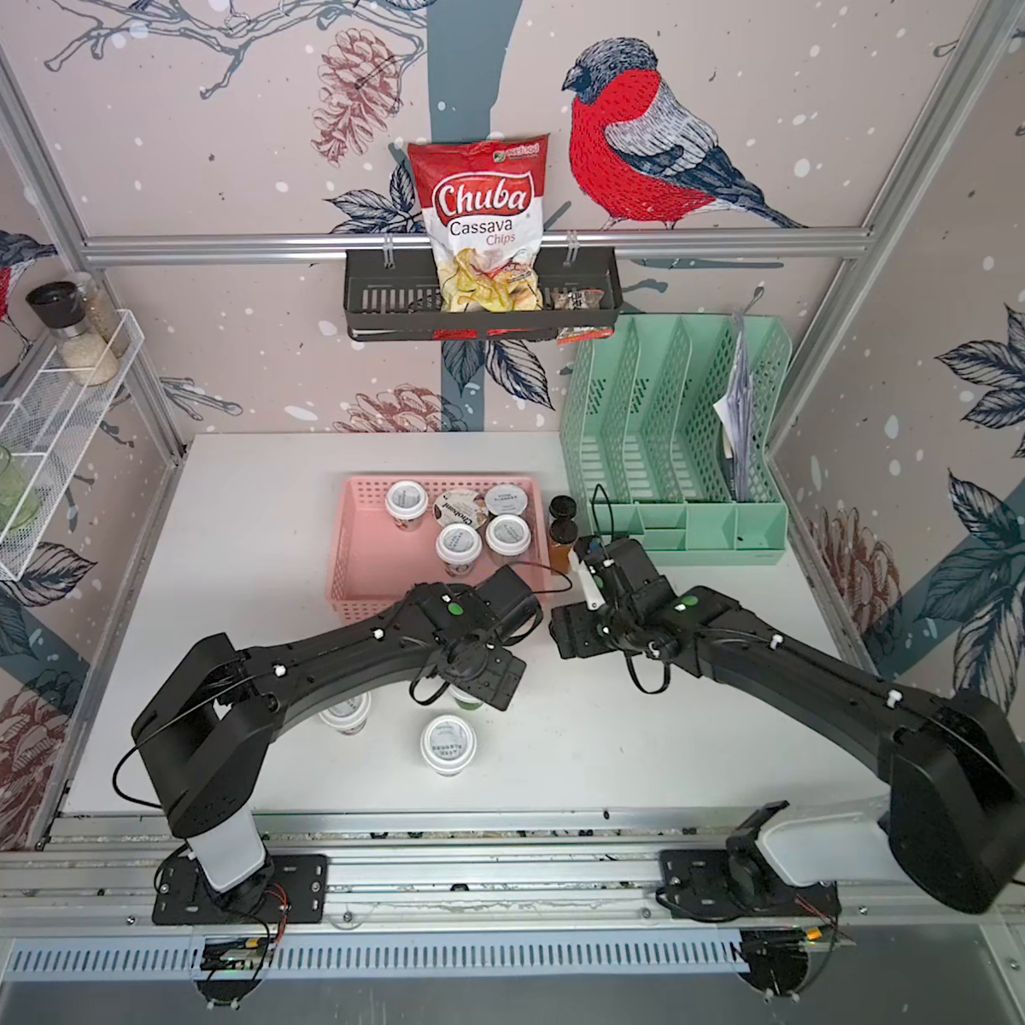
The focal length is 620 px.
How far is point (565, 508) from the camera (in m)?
1.022
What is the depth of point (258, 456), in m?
1.233
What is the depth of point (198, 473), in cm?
122.0
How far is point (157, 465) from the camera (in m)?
1.267
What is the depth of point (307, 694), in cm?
47.7
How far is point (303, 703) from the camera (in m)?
0.474
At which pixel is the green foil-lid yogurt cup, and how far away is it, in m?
(502, 500), 1.063 m
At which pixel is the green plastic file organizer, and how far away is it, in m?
(664, 424), 1.121 m
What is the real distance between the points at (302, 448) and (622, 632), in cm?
75.5
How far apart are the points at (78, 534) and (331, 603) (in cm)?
42.1
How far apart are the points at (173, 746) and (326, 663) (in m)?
0.125
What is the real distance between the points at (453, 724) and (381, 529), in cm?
38.5
